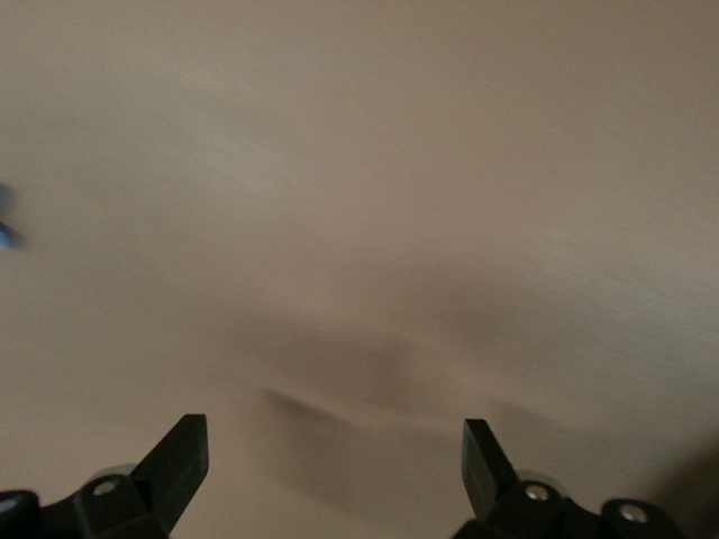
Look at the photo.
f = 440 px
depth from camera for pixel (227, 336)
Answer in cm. Pixel (227, 336) sits about 18.2cm away.
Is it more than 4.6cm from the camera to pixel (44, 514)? Yep.
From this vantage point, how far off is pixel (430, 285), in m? 0.174m from the camera.
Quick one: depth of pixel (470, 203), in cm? Somewhere near 17.0cm.
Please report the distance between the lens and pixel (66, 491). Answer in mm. I'd say 195mm.
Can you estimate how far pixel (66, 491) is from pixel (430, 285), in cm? Around 18.7cm, point to point.
